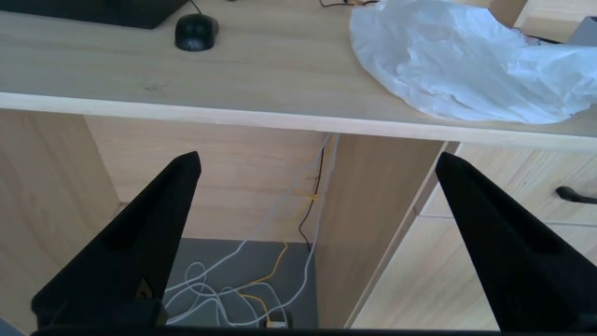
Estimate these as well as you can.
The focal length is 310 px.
Does pixel (15, 170) lie beyond 280 mm of the camera? Yes.
Quick one: depth of pixel (450, 119) (millimetres)? 310 mm.
Pixel (294, 282) vs pixel (217, 147), which is nearer the lens? Pixel (217, 147).
